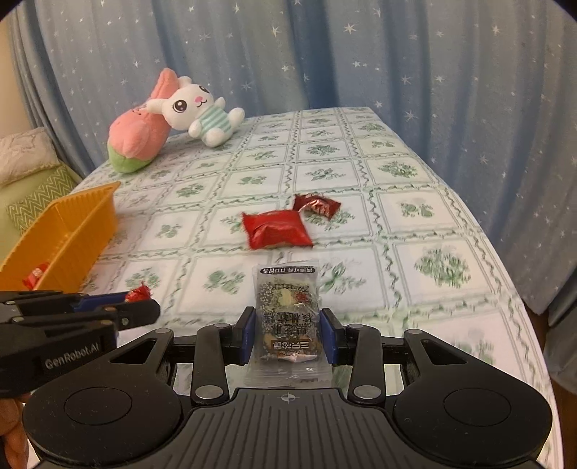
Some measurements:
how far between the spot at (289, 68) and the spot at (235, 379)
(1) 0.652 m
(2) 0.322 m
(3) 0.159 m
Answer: (1)
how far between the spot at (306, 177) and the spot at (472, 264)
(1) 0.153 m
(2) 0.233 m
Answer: (2)
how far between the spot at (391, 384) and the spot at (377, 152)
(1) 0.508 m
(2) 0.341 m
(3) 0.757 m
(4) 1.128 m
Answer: (2)
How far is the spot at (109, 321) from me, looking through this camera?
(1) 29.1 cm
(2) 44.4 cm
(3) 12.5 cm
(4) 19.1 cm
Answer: (3)
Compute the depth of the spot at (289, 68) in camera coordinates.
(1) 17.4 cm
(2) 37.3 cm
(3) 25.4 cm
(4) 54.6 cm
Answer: (4)
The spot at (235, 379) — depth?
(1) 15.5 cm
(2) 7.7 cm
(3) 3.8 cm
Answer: (1)
